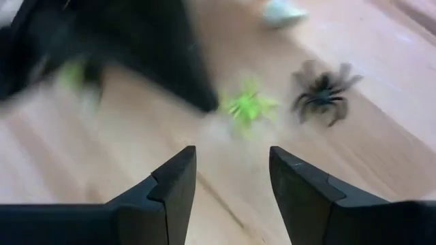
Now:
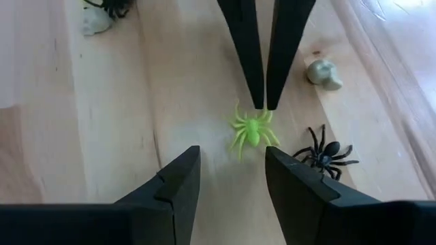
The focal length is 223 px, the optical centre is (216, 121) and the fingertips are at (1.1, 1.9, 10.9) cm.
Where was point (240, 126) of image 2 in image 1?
[234, 109]
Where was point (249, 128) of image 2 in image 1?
[242, 106]
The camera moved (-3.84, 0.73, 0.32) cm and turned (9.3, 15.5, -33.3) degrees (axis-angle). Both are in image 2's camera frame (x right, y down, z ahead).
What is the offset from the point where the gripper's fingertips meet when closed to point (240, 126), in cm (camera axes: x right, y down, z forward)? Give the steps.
Match in image 1: (234, 109)
Lens distortion: small
With the camera's turn undone = (234, 109) rotated by (-9.3, -15.5, 33.3) degrees = (170, 138)
Disparity in x = 170 − 240 = -70 px
Pixels from centre = 170 − 216 = -46 px
Depth = (focal length × move right − pixels from centre × move ahead) / disparity = (223 × (-3.84) − (-46) × 0.32) / (-70) = (-856.32 − (-14.72)) / (-70) = -841.6 / (-70) = 12.0 cm
Right of the camera = (x − centre x) × depth / focal length = (240 − 216) × 12.0 / 223 = 1.3 cm
Down from the camera = (y − centre y) × depth / focal length = (126 − 121) × 12.0 / 223 = 0.3 cm
Offset = (right, down, depth) − fingertips = (1.3, 0.3, 12.0) − (1.1, 1.9, 10.9) = (0.2, -1.6, 1.1) cm
Would closing now pinch that exact spot? no
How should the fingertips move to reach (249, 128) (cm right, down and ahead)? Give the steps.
Match in image 1: (242, 106)
Lens distortion: small
With the camera's turn undone = (242, 106) rotated by (-9.3, -15.5, 33.3) degrees = (178, 140)
Disparity in x = 178 − 249 = -71 px
Pixels from centre = 178 − 216 = -38 px
Depth = (focal length × move right − pixels from centre × move ahead) / disparity = (223 × (-3.84) − (-38) × 0.32) / (-71) = (-856.32 − (-12.16)) / (-71) = -844.16 / (-71) = 11.9 cm
Right of the camera = (x − centre x) × depth / focal length = (249 − 216) × 11.9 / 223 = 1.8 cm
Down from the camera = (y − centre y) × depth / focal length = (128 − 121) × 11.9 / 223 = 0.4 cm
Offset = (right, down, depth) − fingertips = (1.8, 0.4, 11.9) − (1.1, 1.9, 10.9) = (0.7, -1.5, 1.0) cm
Would closing now pinch that exact spot? maybe
